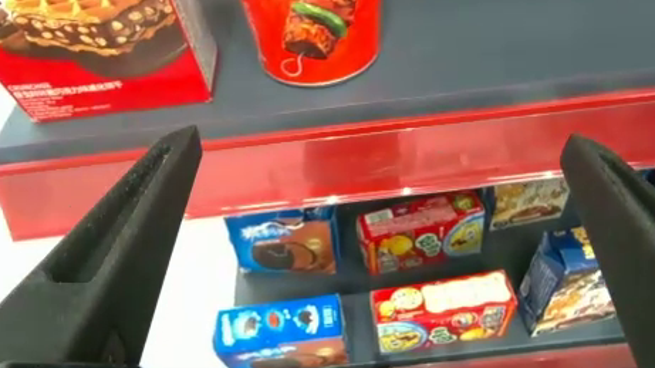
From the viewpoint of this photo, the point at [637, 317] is 0.091 metres away.
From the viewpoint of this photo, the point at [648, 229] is 0.087 metres away.
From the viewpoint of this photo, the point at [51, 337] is 0.070 metres away.
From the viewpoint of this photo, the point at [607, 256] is 0.102 metres away.
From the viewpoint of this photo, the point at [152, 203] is 0.098 metres away.
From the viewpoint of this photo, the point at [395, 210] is 0.501 metres away.
